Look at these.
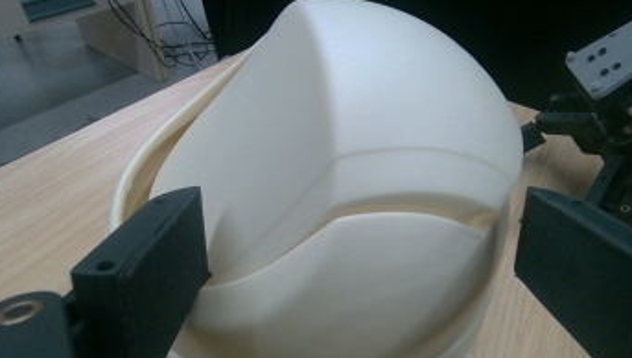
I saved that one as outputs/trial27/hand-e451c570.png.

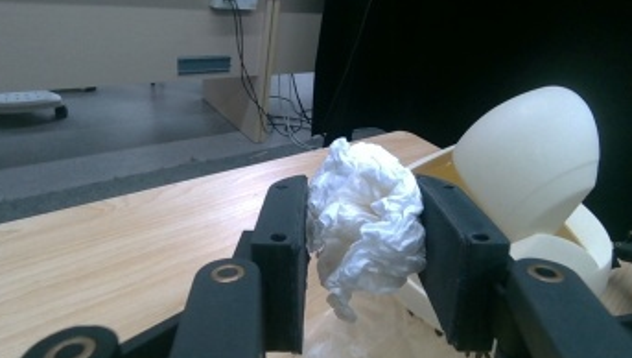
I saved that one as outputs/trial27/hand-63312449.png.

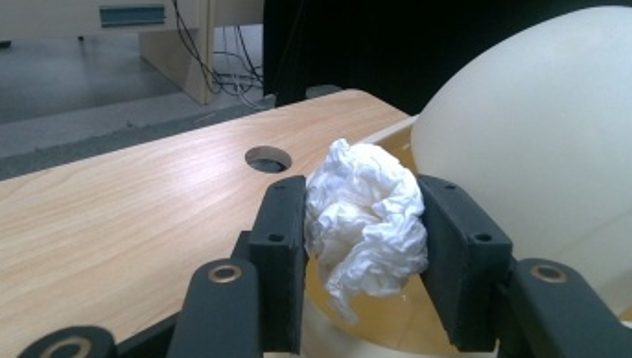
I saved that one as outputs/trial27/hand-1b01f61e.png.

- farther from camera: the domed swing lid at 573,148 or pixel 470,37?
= pixel 470,37
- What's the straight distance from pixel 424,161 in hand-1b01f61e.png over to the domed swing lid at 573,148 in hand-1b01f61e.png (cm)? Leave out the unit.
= 3.2
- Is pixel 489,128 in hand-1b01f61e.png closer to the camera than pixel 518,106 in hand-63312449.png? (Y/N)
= Y
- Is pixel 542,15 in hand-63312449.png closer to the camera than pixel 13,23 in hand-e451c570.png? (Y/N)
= Y
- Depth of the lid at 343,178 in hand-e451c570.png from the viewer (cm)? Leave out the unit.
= 8.8
